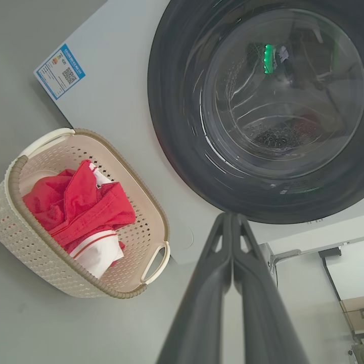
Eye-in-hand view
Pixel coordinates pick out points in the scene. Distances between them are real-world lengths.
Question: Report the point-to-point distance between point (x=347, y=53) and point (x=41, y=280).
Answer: 620mm

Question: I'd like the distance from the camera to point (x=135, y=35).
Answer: 440mm

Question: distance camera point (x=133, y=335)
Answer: 589mm

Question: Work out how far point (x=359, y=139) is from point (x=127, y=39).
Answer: 433mm

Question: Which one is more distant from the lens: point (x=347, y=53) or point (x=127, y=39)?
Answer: Point (x=127, y=39)

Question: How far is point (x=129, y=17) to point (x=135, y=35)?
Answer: 29mm

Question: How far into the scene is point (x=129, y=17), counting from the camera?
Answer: 425mm

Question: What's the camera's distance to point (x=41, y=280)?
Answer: 467mm

